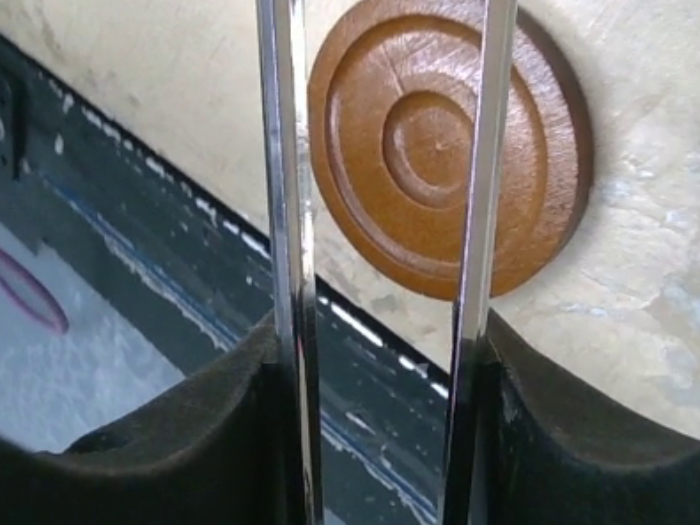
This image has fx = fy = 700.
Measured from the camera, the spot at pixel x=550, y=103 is 0.199 m away.
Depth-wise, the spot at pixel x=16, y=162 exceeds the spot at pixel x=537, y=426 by 0.354 m.
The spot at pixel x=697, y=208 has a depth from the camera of 0.195 m.
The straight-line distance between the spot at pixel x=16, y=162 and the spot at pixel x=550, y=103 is 0.350 m.
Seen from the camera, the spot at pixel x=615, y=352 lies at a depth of 0.229 m.
